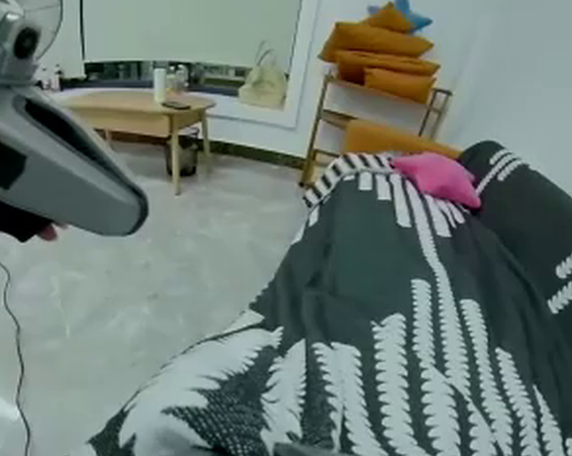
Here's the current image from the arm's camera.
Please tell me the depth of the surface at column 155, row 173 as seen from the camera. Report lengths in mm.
1738 mm

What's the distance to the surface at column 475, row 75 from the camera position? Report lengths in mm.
1474 mm

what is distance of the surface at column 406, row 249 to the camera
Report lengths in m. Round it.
0.72 m

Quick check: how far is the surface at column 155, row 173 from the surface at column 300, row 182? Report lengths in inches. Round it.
35 in

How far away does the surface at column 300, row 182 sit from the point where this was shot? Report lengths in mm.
1866 mm

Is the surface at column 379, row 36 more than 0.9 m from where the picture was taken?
Yep

